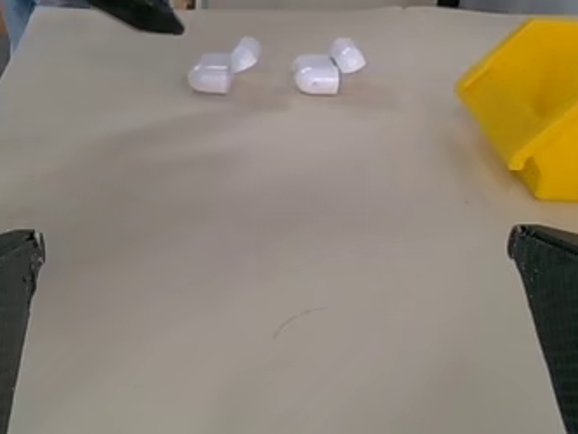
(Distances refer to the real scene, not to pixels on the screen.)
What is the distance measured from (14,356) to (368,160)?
1.194 ft

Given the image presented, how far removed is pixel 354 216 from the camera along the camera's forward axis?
37.1 centimetres

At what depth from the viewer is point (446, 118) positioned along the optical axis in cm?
51.2

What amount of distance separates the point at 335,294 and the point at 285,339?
4.0cm

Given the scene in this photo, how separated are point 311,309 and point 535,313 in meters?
0.198

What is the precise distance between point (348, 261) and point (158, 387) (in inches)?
4.70

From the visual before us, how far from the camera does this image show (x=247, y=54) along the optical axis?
0.511 meters

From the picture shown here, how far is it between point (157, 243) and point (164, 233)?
1.0 cm

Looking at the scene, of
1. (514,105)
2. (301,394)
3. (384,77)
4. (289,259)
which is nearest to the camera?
(301,394)

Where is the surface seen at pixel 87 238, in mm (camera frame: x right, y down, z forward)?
(-99, 10, 330)

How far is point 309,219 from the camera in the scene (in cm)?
36.3

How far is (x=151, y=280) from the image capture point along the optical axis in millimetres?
304

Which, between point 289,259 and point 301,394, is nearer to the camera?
point 301,394

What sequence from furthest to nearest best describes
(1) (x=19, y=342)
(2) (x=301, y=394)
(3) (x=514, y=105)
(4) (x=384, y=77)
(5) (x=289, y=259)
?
1. (4) (x=384, y=77)
2. (3) (x=514, y=105)
3. (5) (x=289, y=259)
4. (2) (x=301, y=394)
5. (1) (x=19, y=342)

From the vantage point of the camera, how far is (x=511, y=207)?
395 mm

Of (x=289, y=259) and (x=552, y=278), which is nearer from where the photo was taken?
(x=552, y=278)

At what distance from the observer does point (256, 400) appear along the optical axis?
24.7 centimetres

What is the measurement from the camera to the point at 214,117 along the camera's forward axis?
0.480 metres

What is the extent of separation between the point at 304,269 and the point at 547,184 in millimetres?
167

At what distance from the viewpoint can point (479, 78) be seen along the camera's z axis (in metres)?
0.483

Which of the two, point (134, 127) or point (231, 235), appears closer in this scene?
point (231, 235)

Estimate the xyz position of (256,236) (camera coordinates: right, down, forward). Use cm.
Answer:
(-1.7, 1.0, 34.2)

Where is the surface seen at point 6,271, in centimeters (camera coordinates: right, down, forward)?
(-3.5, 0.7, 8.4)
